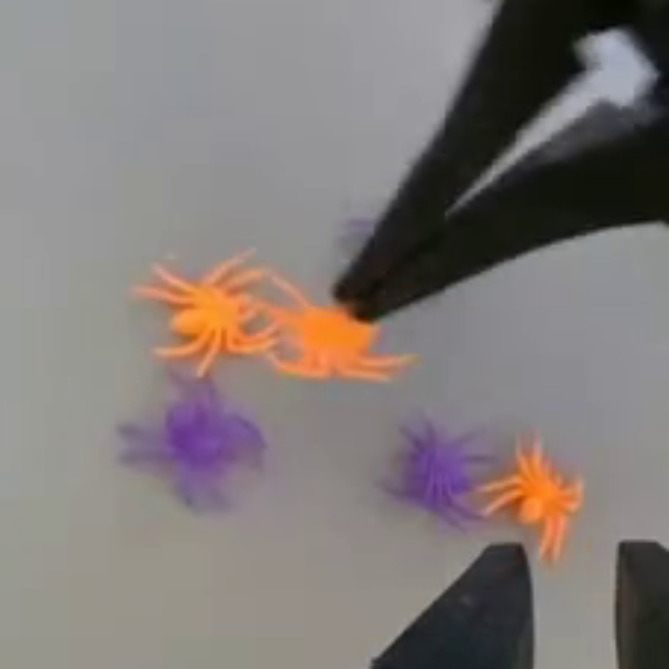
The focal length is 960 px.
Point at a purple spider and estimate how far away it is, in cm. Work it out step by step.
Position in the image: (434, 481)
Edge pixels: (398, 461), (475, 483)
Size in the image = √((475 − 398)² + (483 − 461)²) = 80 px
True size ≈ 2.2 cm
Distance = focal length × true size ÷ size in the image = 960 × 2.2 ÷ 80 = 26.4 cm
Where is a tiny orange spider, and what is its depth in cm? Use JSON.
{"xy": [331, 340], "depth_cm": 25.5}
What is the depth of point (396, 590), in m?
0.24
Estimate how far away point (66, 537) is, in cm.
21.0
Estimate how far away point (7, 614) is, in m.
0.20
